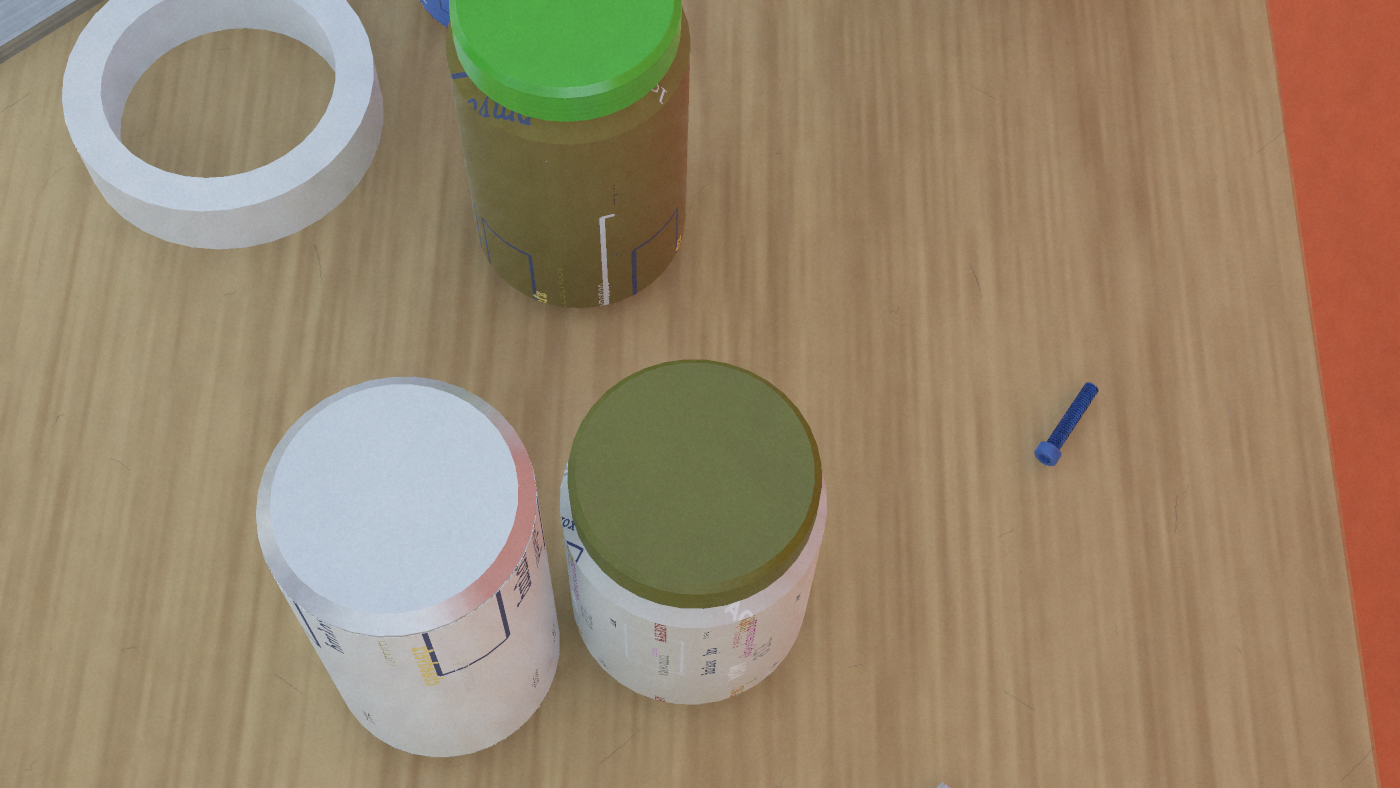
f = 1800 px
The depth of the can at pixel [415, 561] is 0.42 metres.
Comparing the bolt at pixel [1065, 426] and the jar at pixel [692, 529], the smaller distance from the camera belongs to the jar.
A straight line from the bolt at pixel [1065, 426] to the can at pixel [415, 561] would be 0.23 metres long.
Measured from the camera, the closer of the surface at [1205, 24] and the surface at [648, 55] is the surface at [648, 55].
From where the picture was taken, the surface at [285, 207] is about 0.58 metres away.
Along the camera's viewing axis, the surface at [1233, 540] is 0.55 metres out.
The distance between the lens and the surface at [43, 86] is 0.62 metres.
